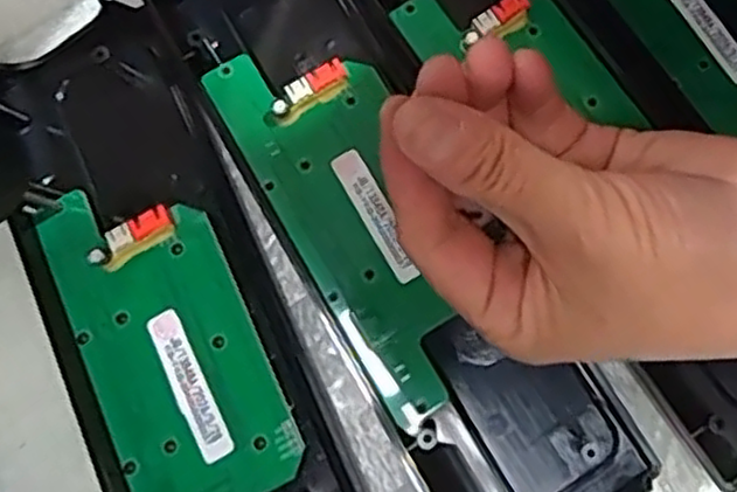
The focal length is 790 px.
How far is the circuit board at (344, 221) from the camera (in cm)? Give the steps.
Endpoints: (244, 55), (441, 406)
Physical size ≈ 13.8 cm
Apparent size = sqrt((441 - 244)^2 + (406 - 55)^2) = 403 px
Distance from the camera = focal length * physical size / apparent size = 790 * 13.8 / 403 = 27.1 cm
